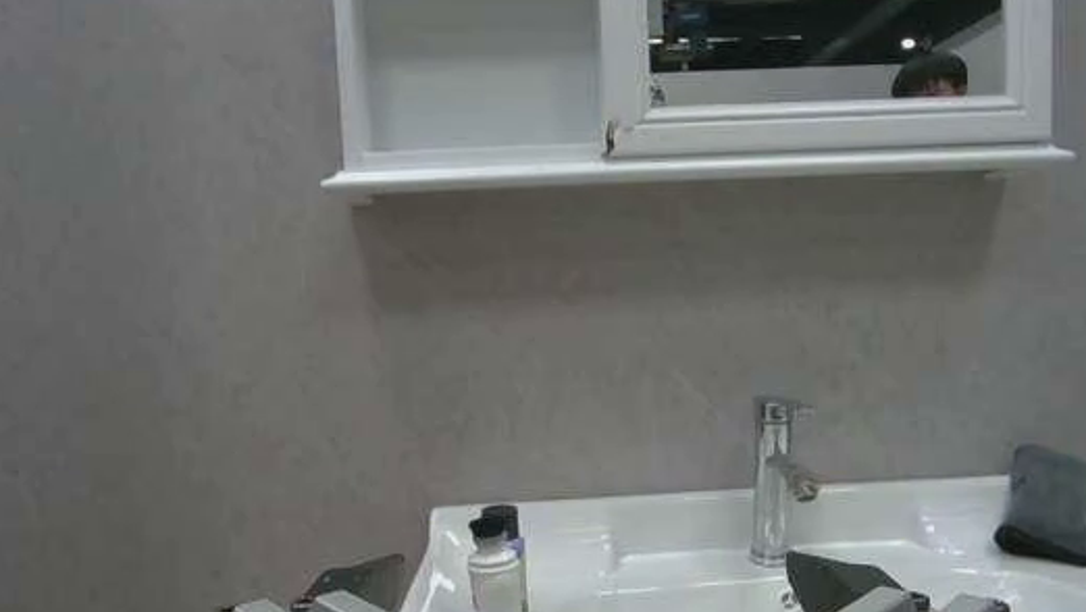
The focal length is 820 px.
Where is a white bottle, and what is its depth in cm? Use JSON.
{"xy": [494, 567], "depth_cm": 61.7}
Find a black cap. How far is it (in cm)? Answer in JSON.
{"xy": [512, 531], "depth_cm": 64.3}
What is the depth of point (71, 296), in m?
0.967
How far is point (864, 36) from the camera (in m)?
0.890
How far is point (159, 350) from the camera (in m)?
0.977
